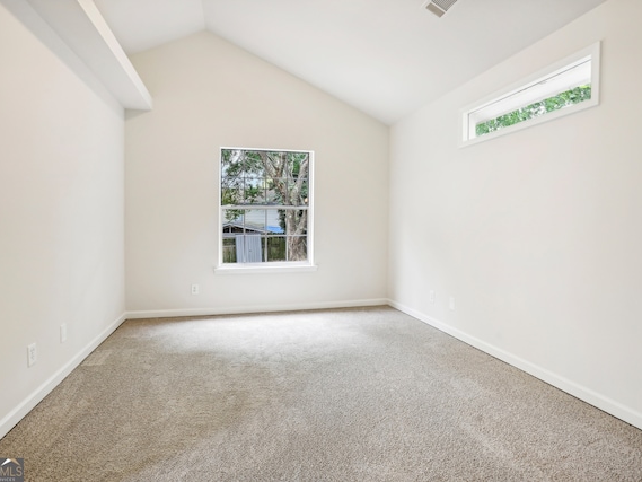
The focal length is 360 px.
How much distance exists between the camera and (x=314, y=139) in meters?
4.61

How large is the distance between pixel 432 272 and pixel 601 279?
1804 mm

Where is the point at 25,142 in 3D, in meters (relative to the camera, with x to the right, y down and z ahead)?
(-1.73, -0.57, 2.05)

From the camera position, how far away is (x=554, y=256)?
100 inches

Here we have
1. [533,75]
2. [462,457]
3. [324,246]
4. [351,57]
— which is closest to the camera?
[462,457]

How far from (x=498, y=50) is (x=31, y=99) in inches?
130

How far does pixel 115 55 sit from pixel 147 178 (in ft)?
5.11

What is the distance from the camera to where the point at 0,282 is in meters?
1.82

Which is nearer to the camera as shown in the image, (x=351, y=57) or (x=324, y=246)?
(x=351, y=57)

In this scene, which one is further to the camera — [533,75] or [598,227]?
[533,75]

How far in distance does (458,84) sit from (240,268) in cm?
312

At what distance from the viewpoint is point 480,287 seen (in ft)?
10.7

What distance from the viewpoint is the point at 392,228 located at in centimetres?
483

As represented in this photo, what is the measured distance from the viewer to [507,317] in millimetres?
2950

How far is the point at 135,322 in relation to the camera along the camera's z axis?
12.9 feet

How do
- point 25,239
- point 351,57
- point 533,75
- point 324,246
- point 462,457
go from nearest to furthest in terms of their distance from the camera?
point 462,457 < point 25,239 < point 533,75 < point 351,57 < point 324,246

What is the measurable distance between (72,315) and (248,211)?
7.63 ft

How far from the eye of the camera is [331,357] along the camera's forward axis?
298cm

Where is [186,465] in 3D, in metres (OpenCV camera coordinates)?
(-0.61, 1.01, 1.59)

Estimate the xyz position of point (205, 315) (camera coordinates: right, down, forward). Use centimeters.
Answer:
(-140, 90, 429)

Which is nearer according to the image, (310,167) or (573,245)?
(573,245)

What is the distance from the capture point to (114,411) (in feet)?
6.74

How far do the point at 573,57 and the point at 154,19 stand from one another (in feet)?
12.0
